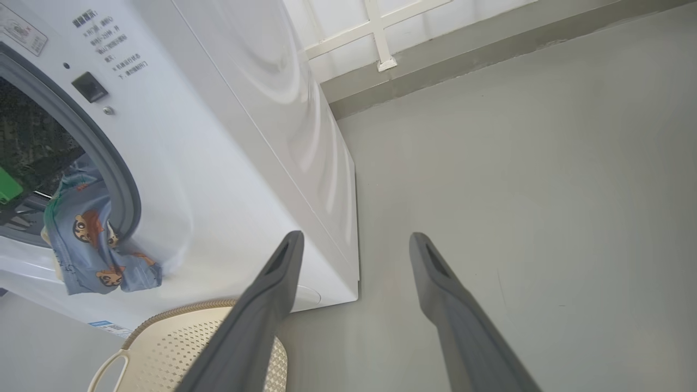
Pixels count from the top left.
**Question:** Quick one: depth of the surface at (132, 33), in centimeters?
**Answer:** 17.8cm

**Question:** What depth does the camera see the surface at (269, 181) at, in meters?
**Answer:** 0.275m

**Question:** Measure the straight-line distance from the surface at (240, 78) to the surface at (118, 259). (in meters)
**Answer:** 0.285m

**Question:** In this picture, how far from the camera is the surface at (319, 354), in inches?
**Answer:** 16.7in

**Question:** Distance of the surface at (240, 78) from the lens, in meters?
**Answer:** 0.272m

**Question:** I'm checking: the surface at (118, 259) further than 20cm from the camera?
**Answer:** yes

